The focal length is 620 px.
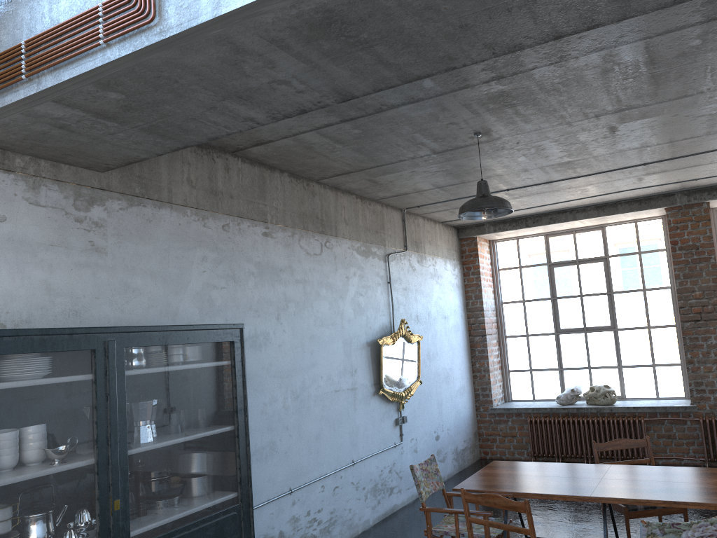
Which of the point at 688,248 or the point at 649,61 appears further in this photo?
the point at 688,248

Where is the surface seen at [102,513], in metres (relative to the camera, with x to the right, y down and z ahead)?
(-1.42, 1.35, 3.44)

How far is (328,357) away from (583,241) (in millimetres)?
5767

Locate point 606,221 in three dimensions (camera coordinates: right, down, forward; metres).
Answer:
(3.99, -0.76, 10.02)

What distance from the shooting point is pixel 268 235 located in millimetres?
6026

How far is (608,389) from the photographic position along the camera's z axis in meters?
9.55

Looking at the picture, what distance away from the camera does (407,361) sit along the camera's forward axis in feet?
26.8

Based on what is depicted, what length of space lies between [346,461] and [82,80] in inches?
196

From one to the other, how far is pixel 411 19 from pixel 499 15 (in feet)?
1.23

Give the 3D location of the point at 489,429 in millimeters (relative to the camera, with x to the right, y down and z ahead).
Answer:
(2174, 2649, 10280)

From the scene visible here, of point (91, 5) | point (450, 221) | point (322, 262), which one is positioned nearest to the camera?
point (91, 5)

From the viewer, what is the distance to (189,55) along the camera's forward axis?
2.77 metres

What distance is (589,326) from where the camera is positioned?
10346 millimetres

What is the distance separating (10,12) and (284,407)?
3.95 meters

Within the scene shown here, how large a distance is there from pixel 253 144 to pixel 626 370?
7.44 metres

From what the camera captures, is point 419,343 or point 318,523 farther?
point 419,343

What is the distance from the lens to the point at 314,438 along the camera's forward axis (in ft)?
20.6

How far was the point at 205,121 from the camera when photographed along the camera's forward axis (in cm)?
358

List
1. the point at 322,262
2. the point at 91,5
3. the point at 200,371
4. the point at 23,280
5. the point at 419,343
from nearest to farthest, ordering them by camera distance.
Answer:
the point at 91,5
the point at 23,280
the point at 200,371
the point at 322,262
the point at 419,343

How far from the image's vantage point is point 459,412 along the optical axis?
9.77 meters

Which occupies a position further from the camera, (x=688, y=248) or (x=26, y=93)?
(x=688, y=248)

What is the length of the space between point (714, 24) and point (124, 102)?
3553 millimetres

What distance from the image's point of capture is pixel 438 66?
3067mm
